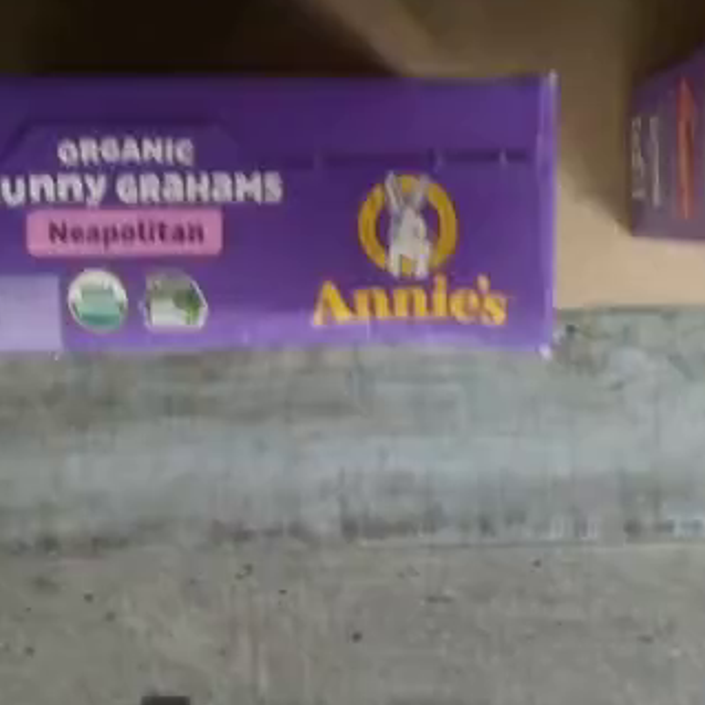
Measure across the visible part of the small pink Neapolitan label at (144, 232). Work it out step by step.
Physical size ~ 3.2 cm
Edge pixels: (25, 234), (221, 231)
Size in the image = sqrt((221 - 25)**2 + (234 - 231)**2) = 196 px
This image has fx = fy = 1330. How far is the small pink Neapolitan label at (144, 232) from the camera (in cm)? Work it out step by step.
Distance = focal length * physical size / size in the image = 1330 * 3.2 / 196 = 21.7 cm
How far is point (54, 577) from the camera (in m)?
0.490
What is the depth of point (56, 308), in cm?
21.4
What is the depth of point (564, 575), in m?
0.474
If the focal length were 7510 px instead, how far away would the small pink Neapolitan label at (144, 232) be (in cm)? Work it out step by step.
Distance = focal length * physical size / size in the image = 7510 * 3.2 / 196 = 122.6 cm
